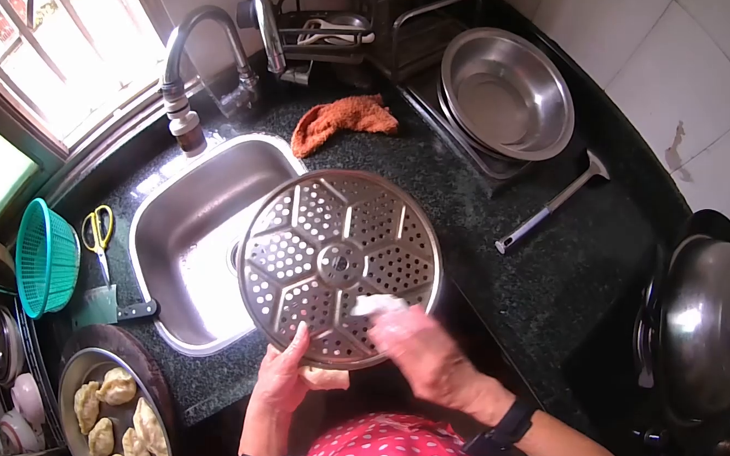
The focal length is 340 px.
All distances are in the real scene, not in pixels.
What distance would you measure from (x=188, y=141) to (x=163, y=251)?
1.205 feet

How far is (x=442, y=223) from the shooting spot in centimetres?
57.6

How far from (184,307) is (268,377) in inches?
15.15

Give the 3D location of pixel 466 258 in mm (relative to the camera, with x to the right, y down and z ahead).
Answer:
(172, 52, 554)

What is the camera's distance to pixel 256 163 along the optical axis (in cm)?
69.2

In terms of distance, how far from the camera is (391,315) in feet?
1.356

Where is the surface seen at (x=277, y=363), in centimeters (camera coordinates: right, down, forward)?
(-10.7, 16.4, 37.5)

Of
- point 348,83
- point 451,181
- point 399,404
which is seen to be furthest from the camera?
point 399,404

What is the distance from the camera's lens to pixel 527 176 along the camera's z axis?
0.636m

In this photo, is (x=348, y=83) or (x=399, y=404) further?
(x=399, y=404)

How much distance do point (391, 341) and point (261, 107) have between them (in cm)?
52.6

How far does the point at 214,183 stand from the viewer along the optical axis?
2.288 ft

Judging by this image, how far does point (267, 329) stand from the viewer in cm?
40.4

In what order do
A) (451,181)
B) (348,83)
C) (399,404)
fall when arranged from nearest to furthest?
(451,181)
(348,83)
(399,404)

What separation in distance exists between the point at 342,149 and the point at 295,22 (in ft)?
0.842

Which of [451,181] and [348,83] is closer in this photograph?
[451,181]

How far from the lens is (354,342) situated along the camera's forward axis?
16.18 inches

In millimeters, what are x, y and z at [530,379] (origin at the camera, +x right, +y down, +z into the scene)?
(278, 260, 482)

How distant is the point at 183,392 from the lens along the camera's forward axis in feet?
1.571

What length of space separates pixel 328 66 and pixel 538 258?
1.881 feet

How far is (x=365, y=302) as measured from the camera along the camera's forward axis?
0.419m

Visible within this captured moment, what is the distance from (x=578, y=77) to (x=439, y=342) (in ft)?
2.360
